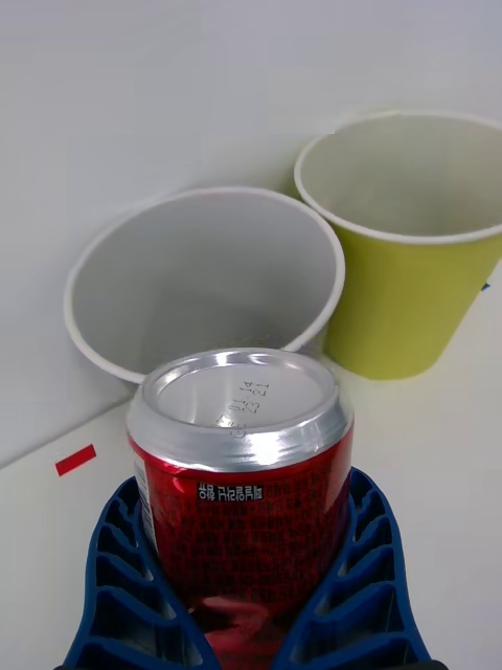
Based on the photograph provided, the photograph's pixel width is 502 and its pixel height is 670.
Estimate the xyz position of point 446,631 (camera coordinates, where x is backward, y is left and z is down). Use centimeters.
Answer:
(-33.7, -16.3, 24.4)

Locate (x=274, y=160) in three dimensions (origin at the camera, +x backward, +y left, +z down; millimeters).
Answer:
(-397, -24, -171)

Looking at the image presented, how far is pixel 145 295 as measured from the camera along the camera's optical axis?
15.55 inches

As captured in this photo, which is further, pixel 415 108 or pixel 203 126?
pixel 415 108

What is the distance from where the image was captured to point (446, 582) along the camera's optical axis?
0.359 m

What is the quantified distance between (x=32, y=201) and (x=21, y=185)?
0.55 inches

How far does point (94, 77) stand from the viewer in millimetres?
279

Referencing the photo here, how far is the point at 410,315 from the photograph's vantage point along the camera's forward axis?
1.228 ft

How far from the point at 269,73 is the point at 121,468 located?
1.380ft

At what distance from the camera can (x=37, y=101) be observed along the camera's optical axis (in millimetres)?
271

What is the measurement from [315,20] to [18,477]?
54.6 centimetres

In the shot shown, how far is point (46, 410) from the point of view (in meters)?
0.461

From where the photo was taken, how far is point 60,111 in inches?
11.09

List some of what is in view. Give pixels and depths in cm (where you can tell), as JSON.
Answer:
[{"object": "can", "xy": [242, 491]}, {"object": "gray bin", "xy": [204, 277], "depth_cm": 42.1}]

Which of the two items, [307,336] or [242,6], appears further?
[242,6]

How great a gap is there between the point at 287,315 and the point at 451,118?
24.0 cm

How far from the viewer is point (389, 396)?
0.486m

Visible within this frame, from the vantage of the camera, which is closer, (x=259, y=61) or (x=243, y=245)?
(x=259, y=61)
